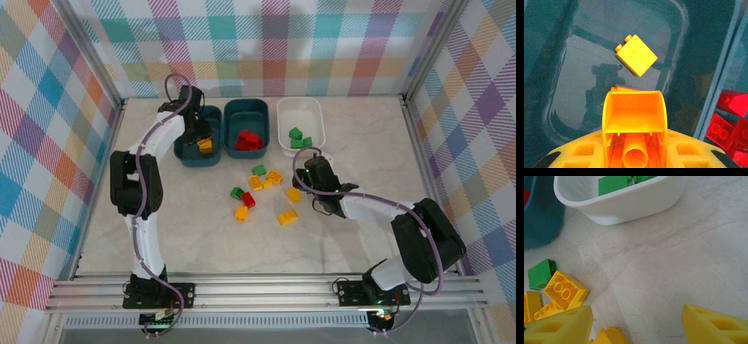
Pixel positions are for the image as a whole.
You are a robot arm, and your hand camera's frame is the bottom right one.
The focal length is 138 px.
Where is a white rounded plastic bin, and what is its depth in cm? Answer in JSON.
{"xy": [629, 209], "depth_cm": 15.9}
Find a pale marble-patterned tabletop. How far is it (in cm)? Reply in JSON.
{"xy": [681, 263], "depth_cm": 15.8}
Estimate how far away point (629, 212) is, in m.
0.166
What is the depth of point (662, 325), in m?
0.145
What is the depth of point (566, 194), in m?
0.166
